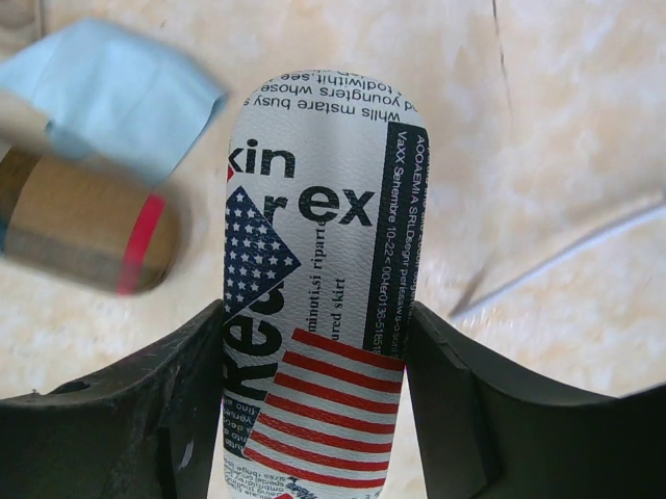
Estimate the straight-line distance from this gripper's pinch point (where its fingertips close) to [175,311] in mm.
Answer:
136

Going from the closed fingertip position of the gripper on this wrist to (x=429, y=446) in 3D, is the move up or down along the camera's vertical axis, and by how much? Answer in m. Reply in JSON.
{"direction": "down", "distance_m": 0.034}

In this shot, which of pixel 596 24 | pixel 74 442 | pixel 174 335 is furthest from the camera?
pixel 596 24

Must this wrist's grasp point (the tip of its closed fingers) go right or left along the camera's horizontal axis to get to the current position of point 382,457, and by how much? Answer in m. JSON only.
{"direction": "right", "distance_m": 0.020}

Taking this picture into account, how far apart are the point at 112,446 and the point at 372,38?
0.239 meters

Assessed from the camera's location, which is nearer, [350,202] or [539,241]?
[350,202]

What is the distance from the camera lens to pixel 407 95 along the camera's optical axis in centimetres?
23.7

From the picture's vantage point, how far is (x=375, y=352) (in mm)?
127

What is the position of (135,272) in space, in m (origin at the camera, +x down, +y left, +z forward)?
(0.011, 0.105, 0.215)

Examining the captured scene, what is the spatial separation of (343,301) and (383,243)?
0.069ft

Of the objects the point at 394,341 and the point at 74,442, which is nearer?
the point at 74,442

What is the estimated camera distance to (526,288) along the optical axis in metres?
0.245

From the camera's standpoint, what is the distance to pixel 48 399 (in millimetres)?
61

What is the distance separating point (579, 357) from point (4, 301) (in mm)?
355

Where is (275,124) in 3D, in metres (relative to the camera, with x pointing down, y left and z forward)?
(-0.037, 0.016, 0.116)

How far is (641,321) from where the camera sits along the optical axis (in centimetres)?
24.5

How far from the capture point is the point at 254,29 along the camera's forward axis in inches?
9.27

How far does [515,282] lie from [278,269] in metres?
0.177

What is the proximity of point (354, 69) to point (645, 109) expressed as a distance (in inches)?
6.80

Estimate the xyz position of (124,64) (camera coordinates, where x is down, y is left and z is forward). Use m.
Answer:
(-0.106, 0.117, 0.226)

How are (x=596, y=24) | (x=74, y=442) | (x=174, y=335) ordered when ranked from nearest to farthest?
(x=74, y=442), (x=174, y=335), (x=596, y=24)

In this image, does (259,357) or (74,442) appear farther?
(259,357)

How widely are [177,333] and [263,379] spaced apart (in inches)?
1.31

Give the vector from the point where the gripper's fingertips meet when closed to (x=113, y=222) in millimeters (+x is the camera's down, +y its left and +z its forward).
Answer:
(-36, 111, 63)

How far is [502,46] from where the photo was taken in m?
0.235

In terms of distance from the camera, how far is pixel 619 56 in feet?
0.770

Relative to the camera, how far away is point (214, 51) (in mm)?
236
